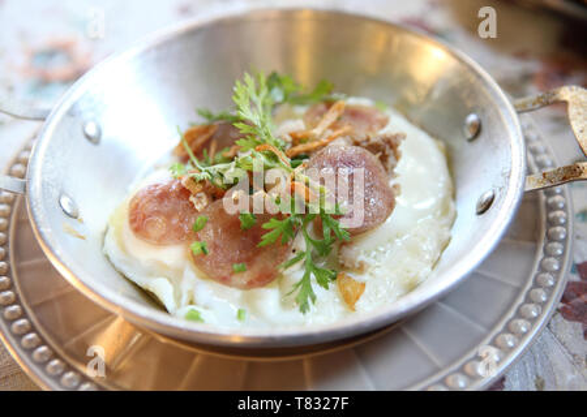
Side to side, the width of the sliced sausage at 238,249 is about 2.9 cm.
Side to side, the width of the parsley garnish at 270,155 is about 5.7 cm.
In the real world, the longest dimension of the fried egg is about 9.7 cm.
